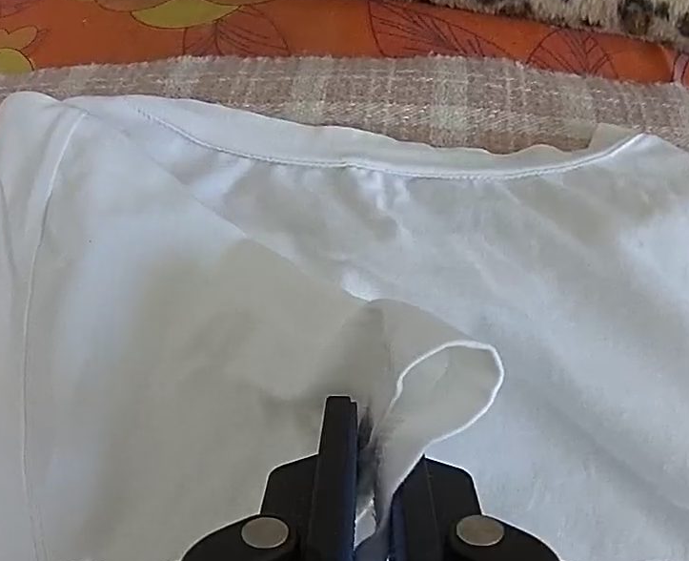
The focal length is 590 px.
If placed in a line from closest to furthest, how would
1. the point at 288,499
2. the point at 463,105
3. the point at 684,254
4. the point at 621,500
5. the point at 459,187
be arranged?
the point at 288,499, the point at 621,500, the point at 684,254, the point at 459,187, the point at 463,105

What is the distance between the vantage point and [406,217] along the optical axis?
0.534 feet

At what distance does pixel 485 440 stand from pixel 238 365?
2.38 inches

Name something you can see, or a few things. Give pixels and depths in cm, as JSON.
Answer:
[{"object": "orange floral sheet", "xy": [260, 23], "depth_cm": 22.9}]

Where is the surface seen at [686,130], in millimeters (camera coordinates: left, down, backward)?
(-127, -56, -188)

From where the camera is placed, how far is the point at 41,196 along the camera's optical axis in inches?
5.83

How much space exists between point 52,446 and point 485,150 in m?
0.15

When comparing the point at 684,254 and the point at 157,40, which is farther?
the point at 157,40

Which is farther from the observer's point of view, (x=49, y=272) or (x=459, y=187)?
(x=459, y=187)

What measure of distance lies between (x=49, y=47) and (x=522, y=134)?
20.7 centimetres

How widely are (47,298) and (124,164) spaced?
4.3 centimetres

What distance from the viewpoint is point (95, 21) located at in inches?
9.35

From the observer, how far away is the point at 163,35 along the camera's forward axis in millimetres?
228

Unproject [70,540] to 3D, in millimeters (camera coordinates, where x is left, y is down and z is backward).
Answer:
(64, 60, -117)

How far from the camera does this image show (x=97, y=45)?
0.746 feet

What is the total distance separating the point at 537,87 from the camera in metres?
0.20

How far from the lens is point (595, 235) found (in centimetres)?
15.1

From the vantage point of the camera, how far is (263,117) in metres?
0.18
